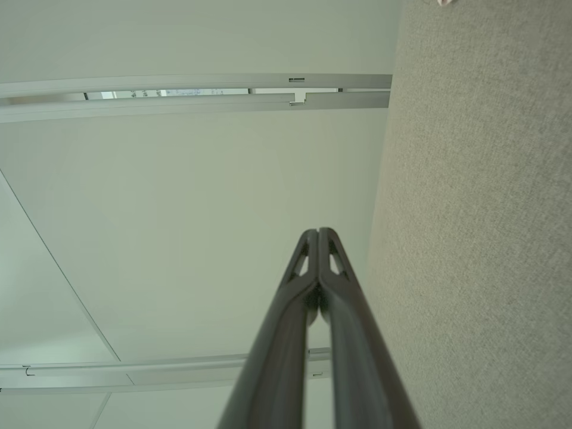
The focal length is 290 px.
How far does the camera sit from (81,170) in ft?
2.550

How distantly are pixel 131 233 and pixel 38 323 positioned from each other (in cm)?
61.9

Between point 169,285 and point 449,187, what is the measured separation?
960 mm

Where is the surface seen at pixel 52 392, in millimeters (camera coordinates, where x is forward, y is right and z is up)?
(1315, -1029, -783)

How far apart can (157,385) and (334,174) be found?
1209 mm

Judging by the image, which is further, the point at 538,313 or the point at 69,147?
the point at 69,147

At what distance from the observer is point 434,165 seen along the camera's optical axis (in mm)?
246

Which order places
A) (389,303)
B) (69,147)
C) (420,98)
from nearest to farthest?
(420,98) → (389,303) → (69,147)

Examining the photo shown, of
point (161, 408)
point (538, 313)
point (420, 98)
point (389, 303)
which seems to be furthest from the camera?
point (161, 408)

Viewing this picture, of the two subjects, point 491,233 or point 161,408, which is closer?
point 491,233

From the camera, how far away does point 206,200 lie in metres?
0.823

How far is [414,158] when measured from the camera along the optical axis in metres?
0.287

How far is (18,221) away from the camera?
867 mm

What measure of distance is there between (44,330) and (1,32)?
101.4 cm

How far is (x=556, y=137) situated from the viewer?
130 mm

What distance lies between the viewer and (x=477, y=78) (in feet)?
0.604

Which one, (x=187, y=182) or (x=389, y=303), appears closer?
(x=389, y=303)

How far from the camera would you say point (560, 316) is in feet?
0.440

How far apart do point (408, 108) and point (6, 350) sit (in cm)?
167.2

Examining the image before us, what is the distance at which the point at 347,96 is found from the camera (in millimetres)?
670

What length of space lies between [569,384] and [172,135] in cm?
78.0

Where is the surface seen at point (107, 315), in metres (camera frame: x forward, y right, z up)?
(1.086, -0.637, -0.362)

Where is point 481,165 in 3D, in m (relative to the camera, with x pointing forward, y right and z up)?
(0.185, 0.130, 0.033)
